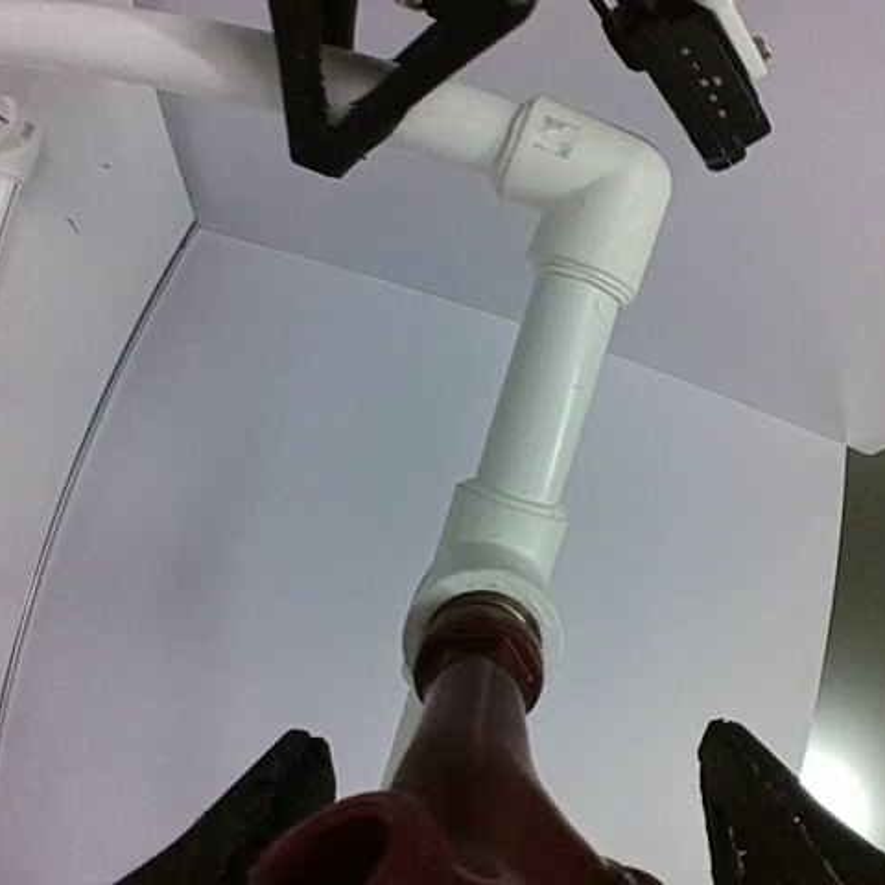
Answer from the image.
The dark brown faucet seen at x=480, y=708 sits 0.10 m from the camera.
